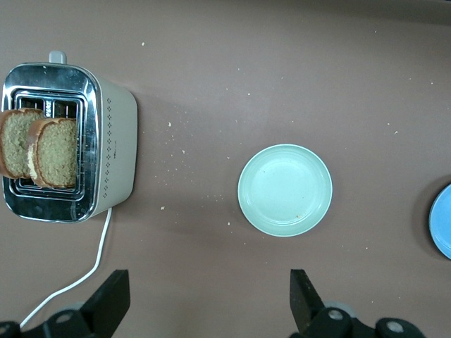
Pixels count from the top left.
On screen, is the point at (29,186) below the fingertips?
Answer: No
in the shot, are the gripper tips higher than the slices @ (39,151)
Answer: No
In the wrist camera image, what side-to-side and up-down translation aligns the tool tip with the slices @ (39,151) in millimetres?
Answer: Left 252 mm; up 71 mm
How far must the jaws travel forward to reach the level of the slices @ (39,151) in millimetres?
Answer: 218 mm
